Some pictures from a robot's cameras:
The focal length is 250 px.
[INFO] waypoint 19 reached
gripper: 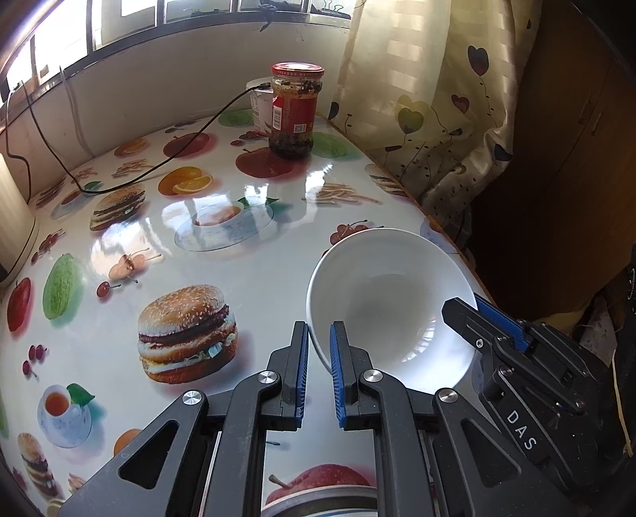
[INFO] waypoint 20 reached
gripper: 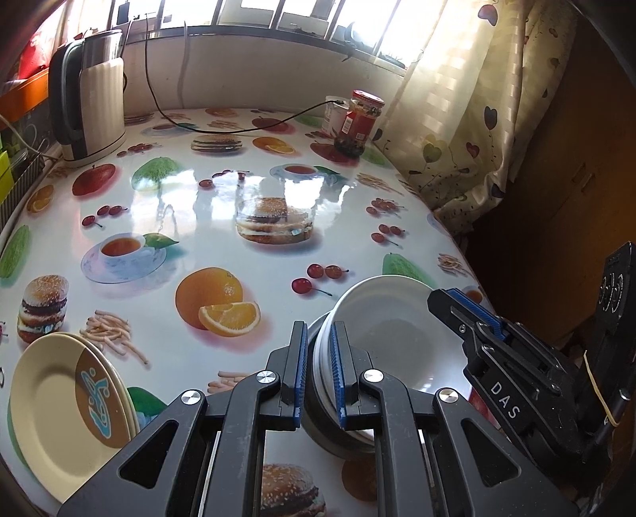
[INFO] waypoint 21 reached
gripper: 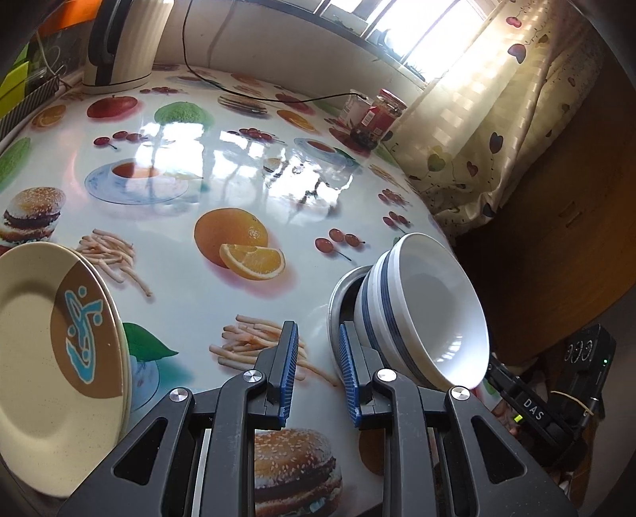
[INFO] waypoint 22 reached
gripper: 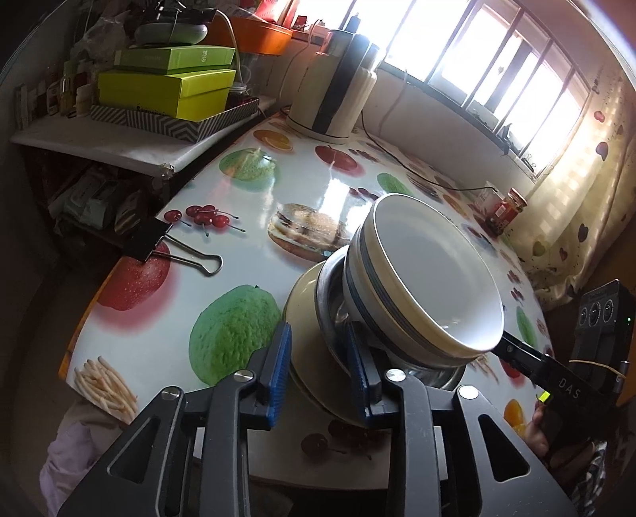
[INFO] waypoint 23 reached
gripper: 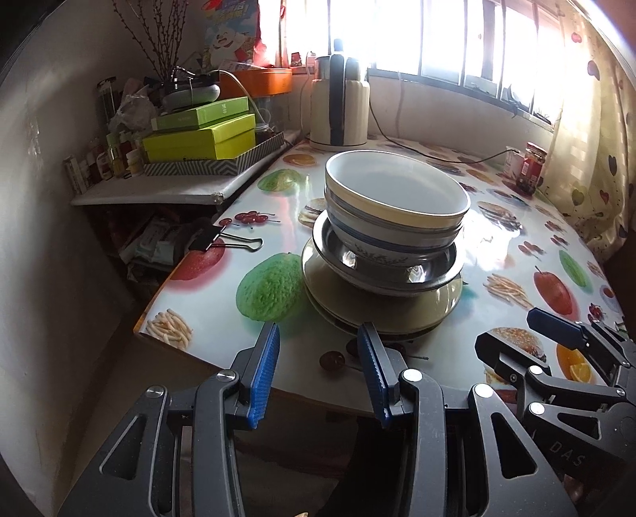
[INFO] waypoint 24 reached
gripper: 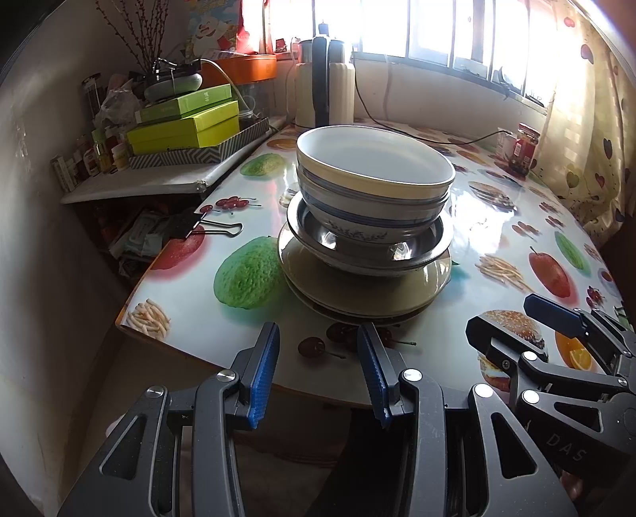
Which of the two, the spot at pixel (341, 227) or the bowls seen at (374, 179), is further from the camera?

The spot at pixel (341, 227).

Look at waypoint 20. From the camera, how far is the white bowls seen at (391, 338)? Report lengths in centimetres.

16.1 centimetres.

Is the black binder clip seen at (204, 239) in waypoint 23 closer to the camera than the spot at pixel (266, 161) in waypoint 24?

Yes.

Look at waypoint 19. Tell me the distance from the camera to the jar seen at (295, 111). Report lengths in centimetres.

26.5 centimetres.

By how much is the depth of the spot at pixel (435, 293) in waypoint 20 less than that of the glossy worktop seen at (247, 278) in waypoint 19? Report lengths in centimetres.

5.9 centimetres.

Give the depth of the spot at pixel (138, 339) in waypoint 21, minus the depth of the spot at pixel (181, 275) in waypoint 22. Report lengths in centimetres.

-6.4 centimetres.

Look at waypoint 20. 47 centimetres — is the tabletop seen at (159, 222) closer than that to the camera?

Yes.

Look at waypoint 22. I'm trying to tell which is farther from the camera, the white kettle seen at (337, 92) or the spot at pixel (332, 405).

The white kettle seen at (337, 92).

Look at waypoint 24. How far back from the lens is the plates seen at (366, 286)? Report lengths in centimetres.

16.8 centimetres.

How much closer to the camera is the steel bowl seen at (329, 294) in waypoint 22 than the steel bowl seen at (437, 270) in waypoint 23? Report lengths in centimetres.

2.9 centimetres.

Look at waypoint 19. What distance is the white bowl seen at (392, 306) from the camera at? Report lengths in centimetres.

16.1 centimetres.

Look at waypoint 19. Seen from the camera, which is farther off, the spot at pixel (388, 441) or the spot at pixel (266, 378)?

The spot at pixel (266, 378).

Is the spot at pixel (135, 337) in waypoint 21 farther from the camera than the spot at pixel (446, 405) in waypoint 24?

Yes.

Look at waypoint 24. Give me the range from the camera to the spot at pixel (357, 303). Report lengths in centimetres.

15.8 centimetres.

